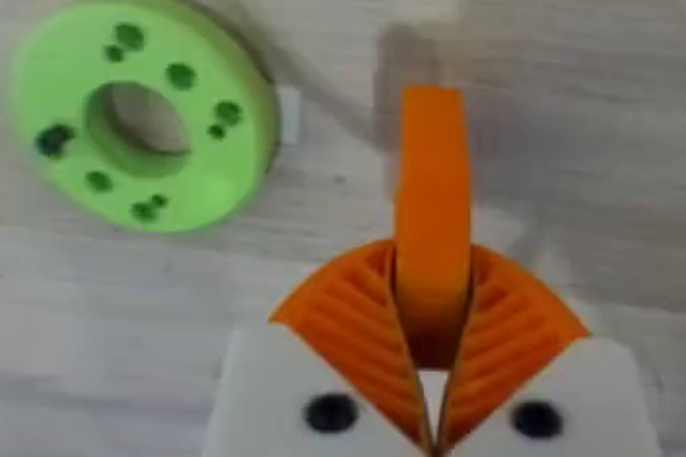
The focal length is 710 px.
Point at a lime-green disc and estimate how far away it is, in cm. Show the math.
Location: (129, 35)
Edges: (50, 18), (238, 206)
Size in pixels = √((238 − 50)² + (206 − 18)²) = 266 px
Real size ≈ 8.6 cm
Depth = focal length × real size ÷ size in pixels = 710 × 8.6 ÷ 266 = 23.0 cm
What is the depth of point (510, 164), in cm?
27.1
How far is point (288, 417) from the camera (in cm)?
14.4
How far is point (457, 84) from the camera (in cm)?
25.3
